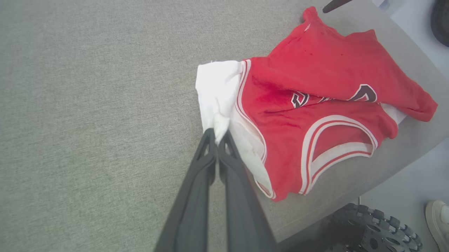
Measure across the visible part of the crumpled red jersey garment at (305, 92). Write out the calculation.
Real size ≈ 20.8 cm
Edges: (277, 44), (345, 159)
Size in the image = sqrt((345 - 277)^2 + (159 - 44)^2) = 134 px
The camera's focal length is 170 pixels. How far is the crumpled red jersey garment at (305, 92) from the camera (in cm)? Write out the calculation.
Distance = focal length * real size / size in the image = 170 * 20.8 / 134 = 26.4 cm
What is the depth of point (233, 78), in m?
0.170
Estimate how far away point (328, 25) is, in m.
0.360
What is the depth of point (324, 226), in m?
0.476
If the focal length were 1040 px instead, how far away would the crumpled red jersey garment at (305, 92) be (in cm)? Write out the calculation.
Distance = focal length * real size / size in the image = 1040 * 20.8 / 134 = 161.4 cm
